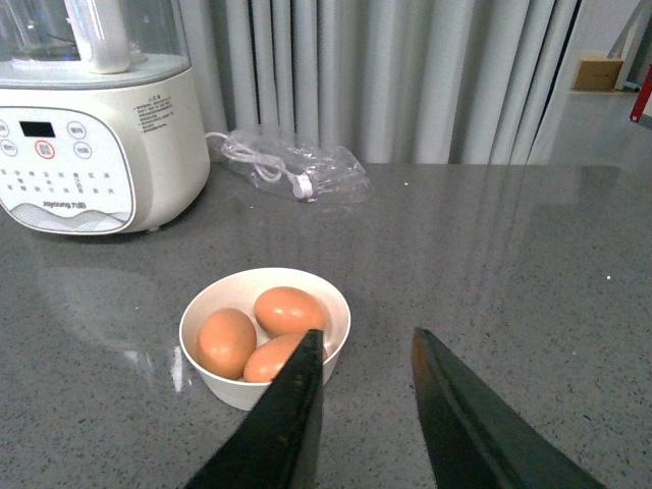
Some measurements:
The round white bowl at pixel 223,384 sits 25cm from the camera.
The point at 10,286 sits 39cm from the camera.
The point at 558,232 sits 49cm from the camera.
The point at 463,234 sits 48cm from the camera.
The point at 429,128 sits 67cm from the camera.
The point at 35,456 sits 25cm from the camera.
